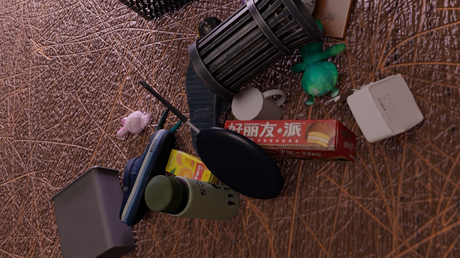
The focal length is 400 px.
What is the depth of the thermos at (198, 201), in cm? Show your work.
Edges: (144, 193), (239, 202)
True size across the view ≈ 19.3 cm
Size in the image = √((239 - 144)² + (202 - 193)²) = 95 px
Distance = focal length · true size / size in the image = 400 · 19.3 / 95 = 81.3 cm
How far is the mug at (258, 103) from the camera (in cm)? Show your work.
Edges: (232, 100), (285, 100)
True size across the view ≈ 11.4 cm
Size in the image = 285 - 232 = 53 px
Distance = focal length · true size / size in the image = 400 · 11.4 / 53 = 86.0 cm
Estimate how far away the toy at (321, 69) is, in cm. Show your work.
Edges: (313, 42), (313, 104)
True size across the view ≈ 12.8 cm
Size in the image = 104 - 42 = 62 px
Distance = focal length · true size / size in the image = 400 · 12.8 / 62 = 82.6 cm
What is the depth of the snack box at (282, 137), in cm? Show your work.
Edges: (224, 128), (354, 134)
True size across the view ≈ 25.7 cm
Size in the image = √((354 - 224)² + (134 - 128)²) = 130 px
Distance = focal length · true size / size in the image = 400 · 25.7 / 130 = 79.1 cm
